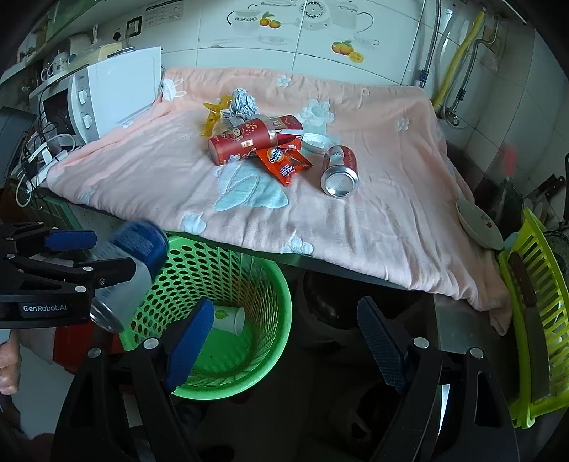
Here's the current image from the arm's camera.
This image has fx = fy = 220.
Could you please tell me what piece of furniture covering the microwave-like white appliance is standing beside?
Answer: The pink flowered cloth
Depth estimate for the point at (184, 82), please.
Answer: 52.8 centimeters
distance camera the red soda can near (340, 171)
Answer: 32.9 centimeters
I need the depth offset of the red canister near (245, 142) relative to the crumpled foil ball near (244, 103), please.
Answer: -10.5 centimeters
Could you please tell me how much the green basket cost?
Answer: The photo can't show its price.
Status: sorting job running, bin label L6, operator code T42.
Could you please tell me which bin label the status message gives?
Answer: L6
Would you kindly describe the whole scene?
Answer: A counter covered with a pink flowered cloth holds red cans, wrappers and a crumpled silvery ball, with a white appliance at the left. Below its edge is a round green basket, and a black gripper holds a blue and whitish object near it. White tiles with fruit and kitchenware pictures line the wall behind.
